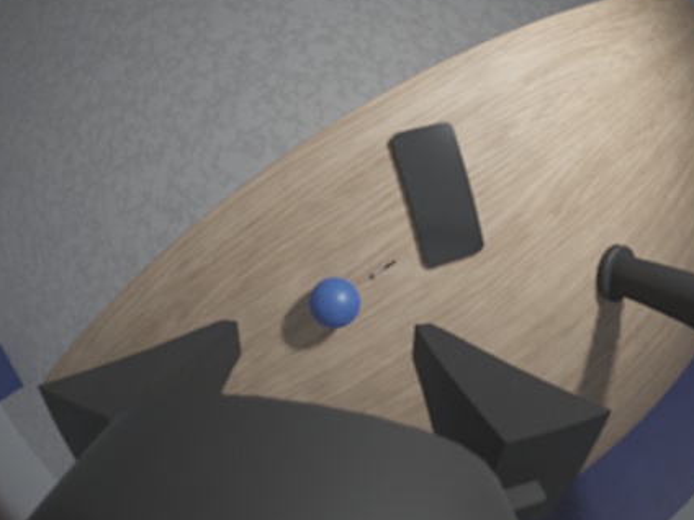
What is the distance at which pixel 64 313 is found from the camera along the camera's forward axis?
1312mm

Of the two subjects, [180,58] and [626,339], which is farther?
[180,58]

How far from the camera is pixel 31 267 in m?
1.27

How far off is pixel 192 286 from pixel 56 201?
5.747 ft

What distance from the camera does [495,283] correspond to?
13.96 inches

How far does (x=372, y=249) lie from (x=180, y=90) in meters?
1.33

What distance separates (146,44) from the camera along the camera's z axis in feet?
3.43

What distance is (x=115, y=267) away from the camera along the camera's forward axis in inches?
49.32

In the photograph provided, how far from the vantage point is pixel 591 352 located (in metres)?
0.38

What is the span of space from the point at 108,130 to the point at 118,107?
0.417ft

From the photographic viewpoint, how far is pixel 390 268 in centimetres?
35.2

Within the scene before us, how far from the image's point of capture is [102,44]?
102.8 cm

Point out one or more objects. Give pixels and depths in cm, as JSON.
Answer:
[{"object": "ball", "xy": [334, 303], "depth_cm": 30.2}, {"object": "phone", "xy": [439, 192], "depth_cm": 32.7}]

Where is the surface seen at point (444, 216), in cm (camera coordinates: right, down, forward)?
(11.0, -4.9, 33.2)

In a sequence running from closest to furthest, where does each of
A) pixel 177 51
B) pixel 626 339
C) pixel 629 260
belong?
1. pixel 629 260
2. pixel 626 339
3. pixel 177 51

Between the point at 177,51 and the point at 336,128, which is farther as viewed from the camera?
the point at 177,51

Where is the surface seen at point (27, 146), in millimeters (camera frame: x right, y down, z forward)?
(-2133, -725, 1121)

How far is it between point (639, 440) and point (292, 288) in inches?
32.45
